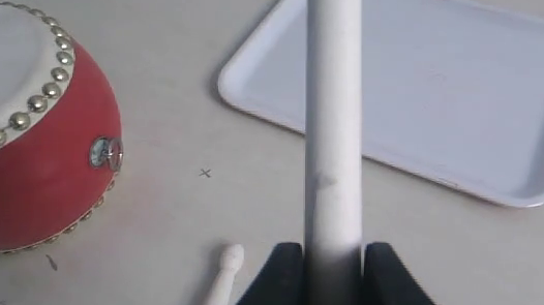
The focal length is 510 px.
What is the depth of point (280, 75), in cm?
42.3
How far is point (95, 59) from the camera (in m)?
0.442
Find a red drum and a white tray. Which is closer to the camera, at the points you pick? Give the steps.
Red drum: at (47, 155), depth ~ 27.7 cm
White tray: at (465, 88), depth ~ 41.2 cm
Depths: 27.7 < 41.2
Closer to the camera: red drum
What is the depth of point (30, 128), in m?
0.266
